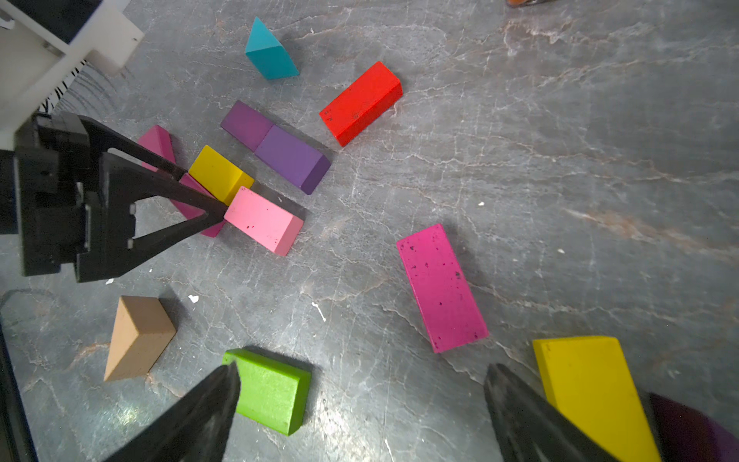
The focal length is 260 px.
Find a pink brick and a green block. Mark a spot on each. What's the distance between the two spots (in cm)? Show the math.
Pink brick: pixel (452, 318), depth: about 13.5 cm
Green block: pixel (273, 397), depth: about 15.6 cm
Difference in the image plane: about 11.3 cm
Depth difference = 15.6 - 13.5 = 2.1 cm
Total distance = sqrt(difference in the image plane^2 + depth difference^2) = sqrt(11.3^2 + 2.1^2) = 11.5 cm
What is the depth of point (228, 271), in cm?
21.0
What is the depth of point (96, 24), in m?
0.14
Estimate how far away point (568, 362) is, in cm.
11.5
